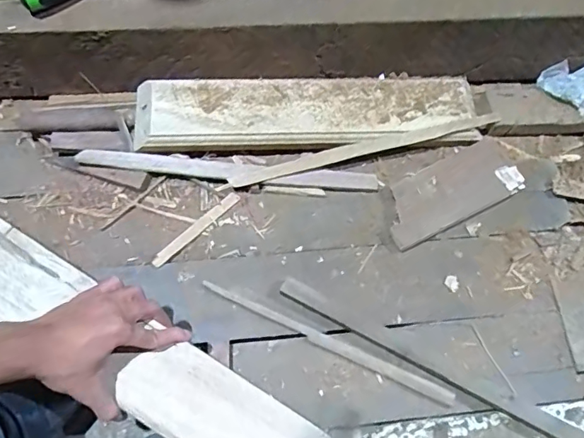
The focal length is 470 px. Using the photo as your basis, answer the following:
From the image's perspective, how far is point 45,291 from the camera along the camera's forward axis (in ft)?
1.564

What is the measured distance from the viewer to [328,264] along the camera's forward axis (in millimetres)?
601

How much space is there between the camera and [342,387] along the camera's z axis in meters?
0.544

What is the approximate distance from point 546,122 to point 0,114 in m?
0.773

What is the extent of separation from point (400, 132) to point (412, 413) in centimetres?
35.8

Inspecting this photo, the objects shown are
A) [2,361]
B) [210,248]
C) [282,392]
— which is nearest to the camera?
[2,361]

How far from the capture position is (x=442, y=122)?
25.93 inches

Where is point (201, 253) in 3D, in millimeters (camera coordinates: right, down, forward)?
(-116, 44, 598)

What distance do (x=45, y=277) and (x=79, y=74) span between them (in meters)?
0.307

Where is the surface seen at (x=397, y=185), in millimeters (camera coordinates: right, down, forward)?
(143, -45, 637)

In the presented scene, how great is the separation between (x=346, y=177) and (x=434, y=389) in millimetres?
290

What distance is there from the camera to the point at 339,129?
2.140ft

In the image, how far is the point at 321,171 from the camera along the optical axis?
64.4 centimetres

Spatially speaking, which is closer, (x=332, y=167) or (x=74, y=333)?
(x=74, y=333)

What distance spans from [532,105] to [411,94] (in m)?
0.170

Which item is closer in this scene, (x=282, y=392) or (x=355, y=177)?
(x=282, y=392)

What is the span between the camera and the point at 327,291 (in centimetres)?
58.7

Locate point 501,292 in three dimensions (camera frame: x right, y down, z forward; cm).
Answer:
(26.6, 9.4, 59.6)

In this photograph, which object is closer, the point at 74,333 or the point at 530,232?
the point at 74,333

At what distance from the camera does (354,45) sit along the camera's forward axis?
632mm

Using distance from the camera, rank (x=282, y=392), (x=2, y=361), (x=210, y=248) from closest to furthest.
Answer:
1. (x=2, y=361)
2. (x=282, y=392)
3. (x=210, y=248)

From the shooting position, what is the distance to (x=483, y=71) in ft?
2.276

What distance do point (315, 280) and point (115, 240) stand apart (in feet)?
0.866
